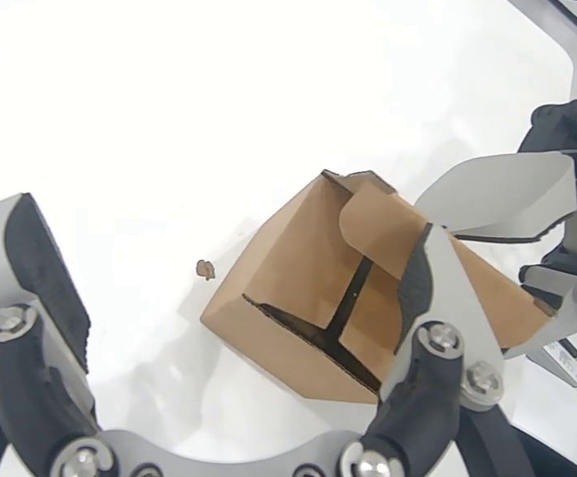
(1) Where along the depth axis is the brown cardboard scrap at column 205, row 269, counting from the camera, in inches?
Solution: 9.6 in, roughly.
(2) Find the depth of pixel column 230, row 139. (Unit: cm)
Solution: Around 28.2 cm.
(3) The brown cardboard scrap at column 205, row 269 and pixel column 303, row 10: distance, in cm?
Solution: I'd say 27.7 cm.
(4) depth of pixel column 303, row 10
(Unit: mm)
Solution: That's 365 mm.
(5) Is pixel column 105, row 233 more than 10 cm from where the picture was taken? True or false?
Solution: True
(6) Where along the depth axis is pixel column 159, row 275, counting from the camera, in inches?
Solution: The camera is 9.0 in from pixel column 159, row 275.
